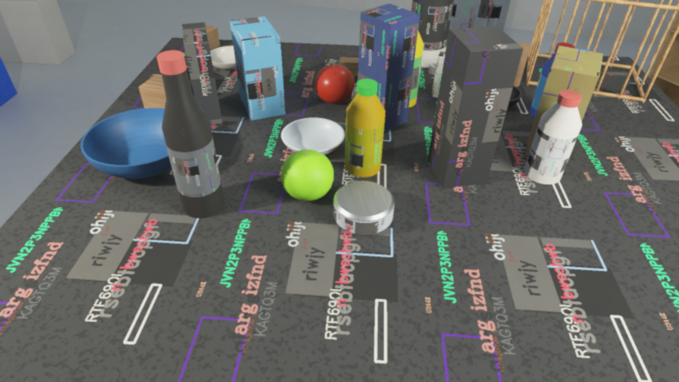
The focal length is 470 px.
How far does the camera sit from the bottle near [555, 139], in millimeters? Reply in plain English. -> It's about 696 millimeters away.
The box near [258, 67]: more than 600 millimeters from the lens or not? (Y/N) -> Y.
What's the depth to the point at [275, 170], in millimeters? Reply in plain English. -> Its depth is about 764 millimeters.
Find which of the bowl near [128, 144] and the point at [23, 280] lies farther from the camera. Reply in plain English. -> Probably the bowl near [128, 144].
